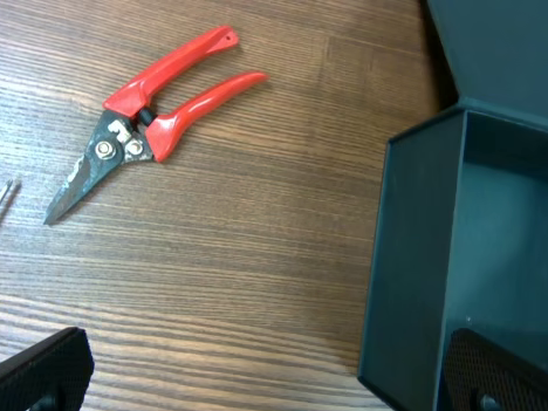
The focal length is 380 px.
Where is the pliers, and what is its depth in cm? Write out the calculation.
Pixel: (136, 135)
Edge pixels: (114, 93), (164, 160)
Size in the image = √((164 − 114)² + (160 − 93)²) = 84 px
Physical size ≈ 5.1 cm
Depth = focal length × physical size / size in the image = 380 × 5.1 / 84 = 23.1 cm
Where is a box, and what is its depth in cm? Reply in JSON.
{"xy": [508, 259], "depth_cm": 30.6}
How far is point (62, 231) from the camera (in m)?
0.239
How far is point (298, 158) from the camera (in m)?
0.276
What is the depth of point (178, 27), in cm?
26.4
